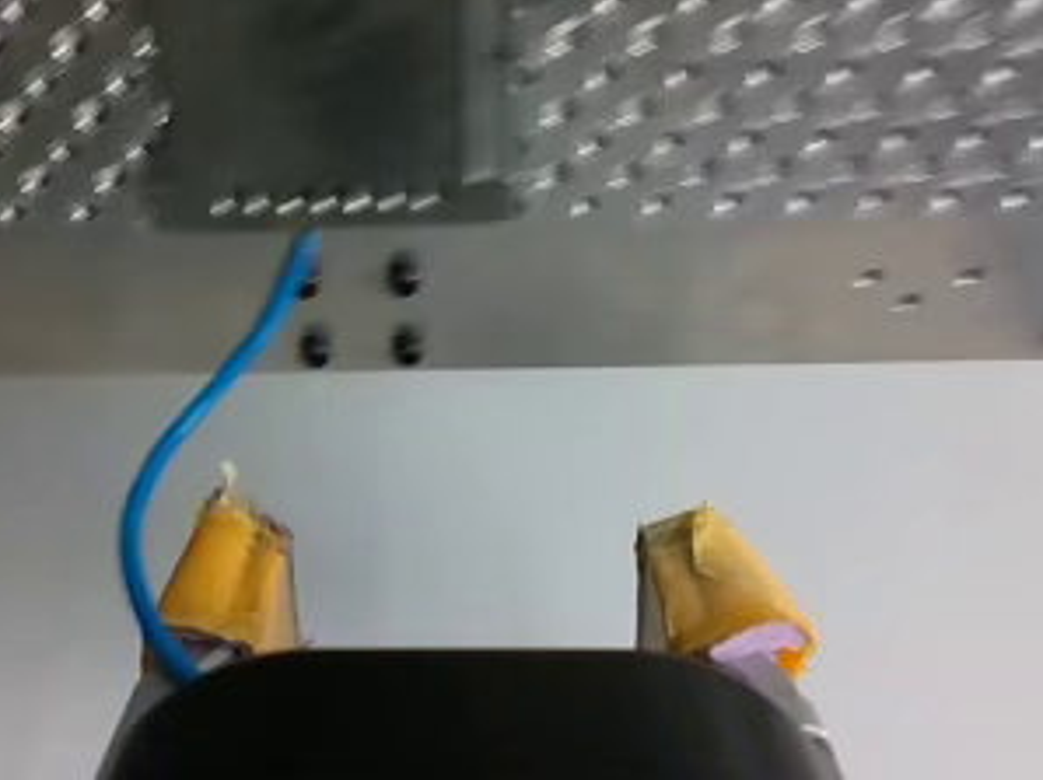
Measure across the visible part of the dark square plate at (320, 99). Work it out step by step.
Real span ≈ 8.6 cm
Edges: (163, 90), (502, 80)
Span in the image = sqrt((502 - 163)^2 + (90 - 80)^2) = 339 px
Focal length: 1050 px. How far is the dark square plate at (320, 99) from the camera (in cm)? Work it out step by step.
Distance from the camera = focal length * real span / span in the image = 1050 * 8.6 / 339 = 26.6 cm
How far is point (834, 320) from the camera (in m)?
0.331
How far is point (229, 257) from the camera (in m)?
0.309
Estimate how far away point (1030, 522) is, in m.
0.423
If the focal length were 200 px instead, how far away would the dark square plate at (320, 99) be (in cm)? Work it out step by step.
Distance from the camera = focal length * real span / span in the image = 200 * 8.6 / 339 = 5.1 cm
